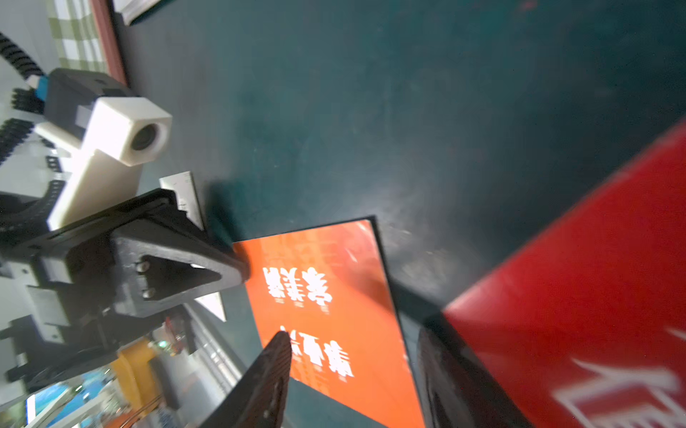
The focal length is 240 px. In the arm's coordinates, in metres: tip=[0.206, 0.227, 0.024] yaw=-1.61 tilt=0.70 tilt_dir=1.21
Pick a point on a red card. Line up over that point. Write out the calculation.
Red card: at (593, 296)
Where the gripper would land: (376, 317)
Error right in the image ≈ 0.065 m
Error up in the image ≈ 0.038 m
Image right, in the arm's axes = (cos(yaw), sin(yaw)) = (cos(-1.61), sin(-1.61)) = (-0.039, -0.999)
Image up, in the arm's axes = (-sin(yaw), cos(yaw)) = (0.999, -0.039)
Move = error right × image right + error up × image up = 0.065 × (-0.039, -0.999) + 0.038 × (0.999, -0.039) = (0.035, -0.066) m
Goal = tip + move = (0.206, 0.227) + (0.035, -0.066) = (0.241, 0.161) m
Distance to move = √(0.035² + (-0.066)²) = 0.075 m
Lined up before the move (within 0.02 m)? 0.075 ≥ 0.02, so no
